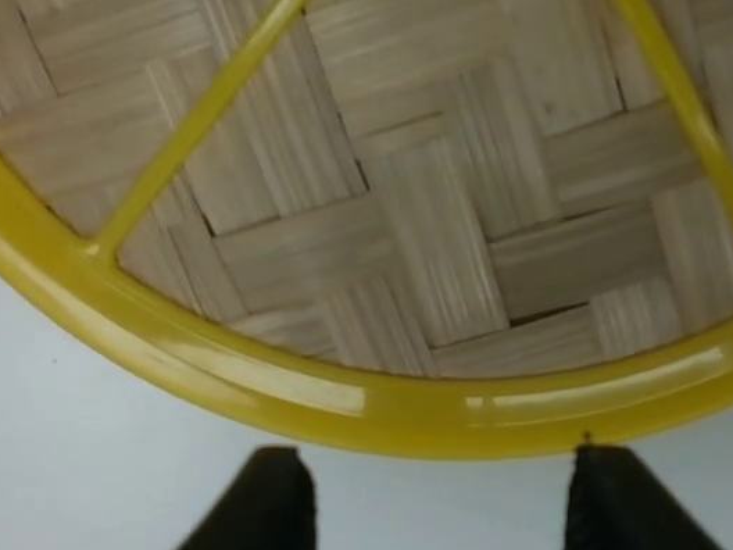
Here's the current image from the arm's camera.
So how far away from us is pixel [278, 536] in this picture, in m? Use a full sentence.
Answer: The z-distance from the camera to pixel [278, 536] is 0.10 m.
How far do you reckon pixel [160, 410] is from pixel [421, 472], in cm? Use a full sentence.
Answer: Pixel [160, 410] and pixel [421, 472] are 5 cm apart.
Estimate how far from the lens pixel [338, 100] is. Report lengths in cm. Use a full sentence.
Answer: Looking through the camera, pixel [338, 100] is about 20 cm away.
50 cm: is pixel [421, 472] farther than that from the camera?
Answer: no
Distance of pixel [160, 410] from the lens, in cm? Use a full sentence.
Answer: The depth of pixel [160, 410] is 23 cm.
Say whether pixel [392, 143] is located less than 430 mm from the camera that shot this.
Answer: yes
